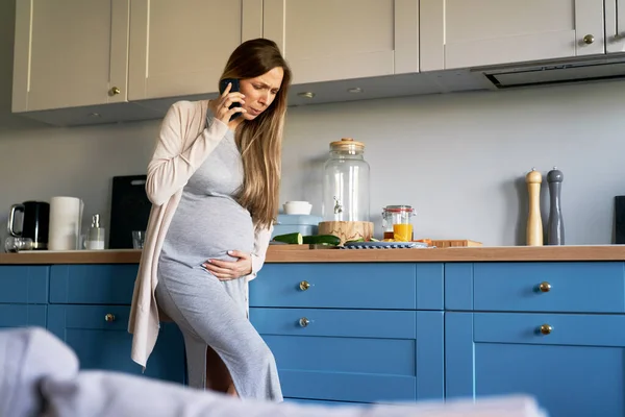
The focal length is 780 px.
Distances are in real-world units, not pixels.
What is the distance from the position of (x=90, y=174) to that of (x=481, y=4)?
1.98 metres

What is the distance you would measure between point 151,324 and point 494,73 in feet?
4.65

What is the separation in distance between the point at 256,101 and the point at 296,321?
72 centimetres

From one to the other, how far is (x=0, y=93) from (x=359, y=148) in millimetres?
1970

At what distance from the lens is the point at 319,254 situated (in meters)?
2.52

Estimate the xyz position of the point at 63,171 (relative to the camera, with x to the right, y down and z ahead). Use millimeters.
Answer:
(-1184, -175, 3701)

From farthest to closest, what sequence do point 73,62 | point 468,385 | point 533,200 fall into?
point 73,62, point 533,200, point 468,385

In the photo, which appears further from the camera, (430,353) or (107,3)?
(107,3)

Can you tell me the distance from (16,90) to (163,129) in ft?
4.42

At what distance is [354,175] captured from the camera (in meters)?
3.06

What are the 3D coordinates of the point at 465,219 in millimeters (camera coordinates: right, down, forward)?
(573, 41, 2928)

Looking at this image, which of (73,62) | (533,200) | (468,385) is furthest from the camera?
(73,62)

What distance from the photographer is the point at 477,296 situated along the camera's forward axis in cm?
233

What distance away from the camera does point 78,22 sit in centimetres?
333

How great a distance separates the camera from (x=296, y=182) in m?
3.23

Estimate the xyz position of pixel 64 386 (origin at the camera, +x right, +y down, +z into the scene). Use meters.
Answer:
(-0.14, 0.10, 0.44)

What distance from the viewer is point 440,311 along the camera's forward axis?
7.75 feet

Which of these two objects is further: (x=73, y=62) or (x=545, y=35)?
(x=73, y=62)

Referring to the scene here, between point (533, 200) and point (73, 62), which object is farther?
point (73, 62)

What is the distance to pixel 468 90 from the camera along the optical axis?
9.71 ft

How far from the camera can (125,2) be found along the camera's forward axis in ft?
10.5

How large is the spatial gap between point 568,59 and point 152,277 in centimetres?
148

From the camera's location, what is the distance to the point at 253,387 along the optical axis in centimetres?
231
